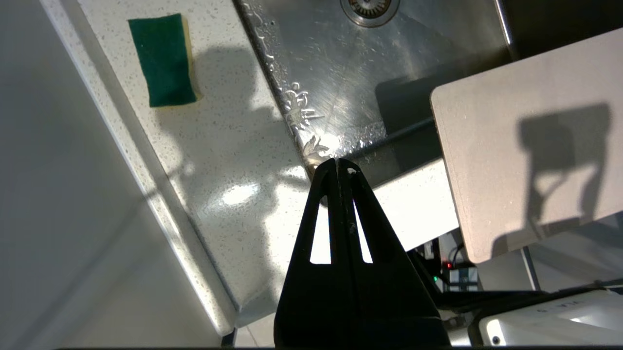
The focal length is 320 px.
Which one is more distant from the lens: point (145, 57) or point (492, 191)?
point (492, 191)
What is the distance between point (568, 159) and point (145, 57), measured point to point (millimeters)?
It's about 564 millimeters.
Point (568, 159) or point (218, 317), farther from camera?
Point (568, 159), I'd say.
